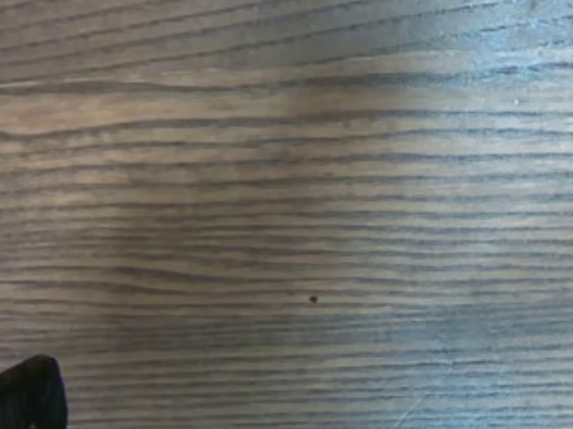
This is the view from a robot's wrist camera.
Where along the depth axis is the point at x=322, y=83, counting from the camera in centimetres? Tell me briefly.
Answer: About 16.4 centimeters.
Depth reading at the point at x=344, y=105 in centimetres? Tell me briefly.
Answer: Somewhere near 16.4 centimeters.
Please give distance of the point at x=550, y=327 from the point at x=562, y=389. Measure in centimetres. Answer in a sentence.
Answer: The distance is about 2.0 centimeters.
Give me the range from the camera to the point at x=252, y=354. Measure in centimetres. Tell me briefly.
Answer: Roughly 18.3 centimeters.
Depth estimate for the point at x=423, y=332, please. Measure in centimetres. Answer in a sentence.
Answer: It's 17.2 centimeters away.
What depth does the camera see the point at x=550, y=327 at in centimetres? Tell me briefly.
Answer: Somewhere near 16.5 centimeters.
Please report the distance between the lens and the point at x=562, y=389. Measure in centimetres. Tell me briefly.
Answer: Somewhere near 16.8 centimeters.
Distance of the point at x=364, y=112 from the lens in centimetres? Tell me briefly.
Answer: About 16.3 centimeters from the camera.
